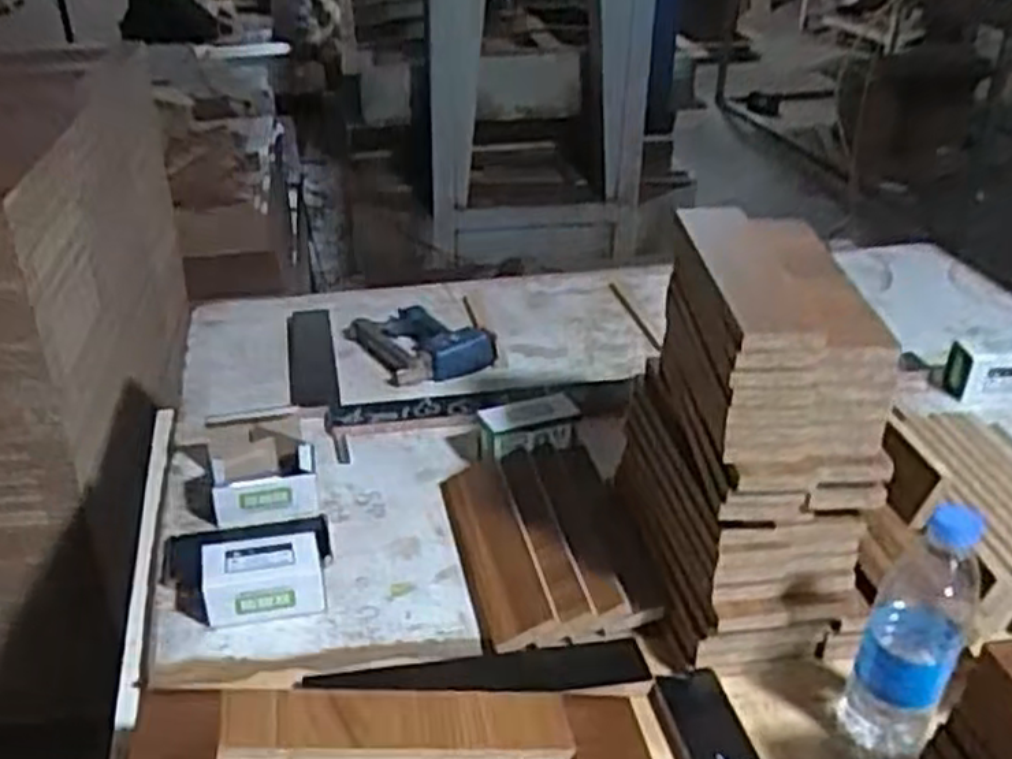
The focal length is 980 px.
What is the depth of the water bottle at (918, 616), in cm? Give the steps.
Opposite edges: (969, 506), (867, 754)
True span ~ 20.3 cm
Apparent span = sqrt((969 - 867)**2 + (754 - 506)**2) = 268 px
Depth = focal length * true span / apparent span = 980 * 20.3 / 268 = 74.2 cm
